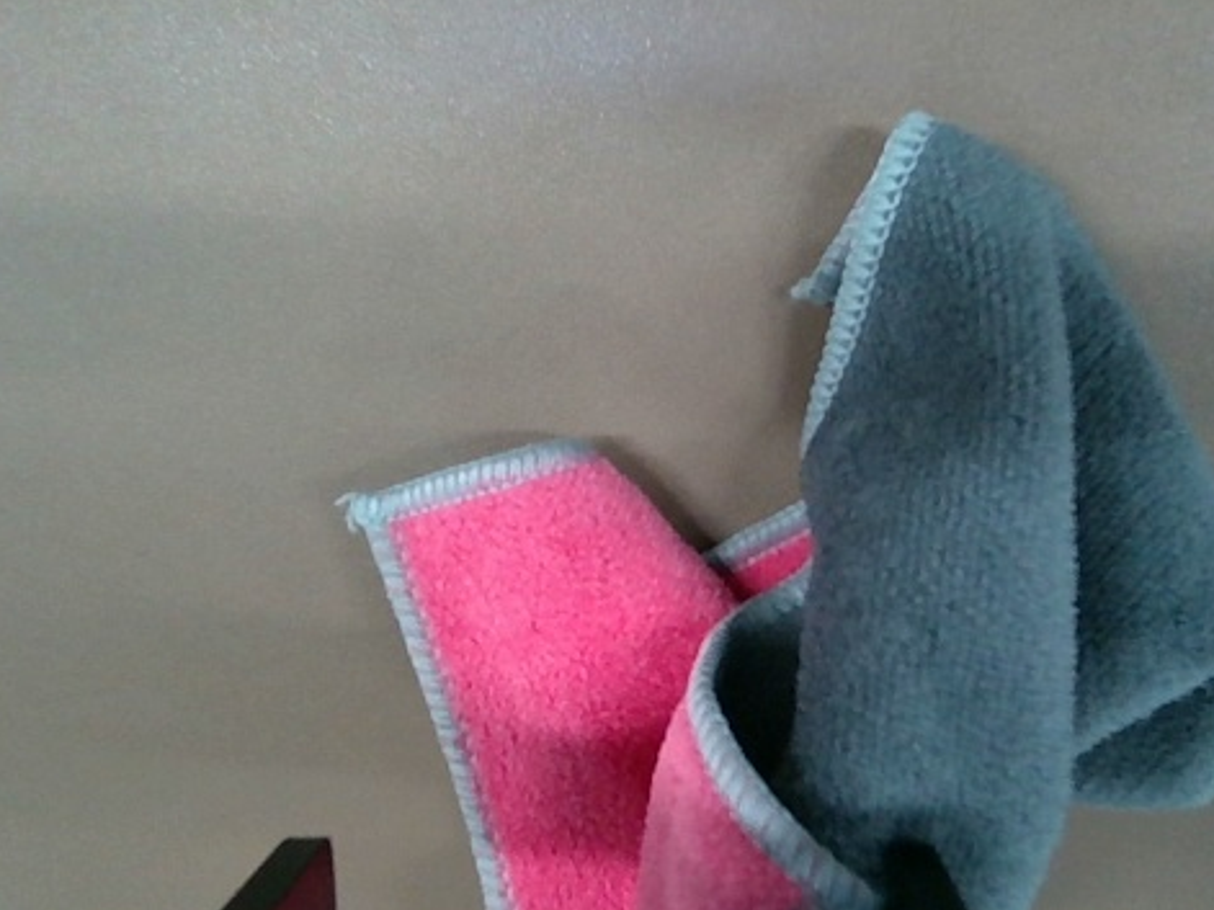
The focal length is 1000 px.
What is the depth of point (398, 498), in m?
0.182
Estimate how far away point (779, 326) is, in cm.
18.2
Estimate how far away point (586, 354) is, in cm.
18.7
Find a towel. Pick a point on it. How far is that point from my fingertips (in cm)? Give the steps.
Where the fingertips would meet: pixel (618, 872), depth ≈ 16.4 cm
Towel: pixel (1024, 627), depth ≈ 14.2 cm
Forward = object depth − fingertip depth = 14.2 − 16.4 = -2.2 cm
Right of the fingertips ≈ 5.9 cm
Down from the fingertips ≈ -4.3 cm
Distance = √(forward² + right² + down²) = √((-2.2)² + 5.9² + (-4.3)²) = 7.6 cm
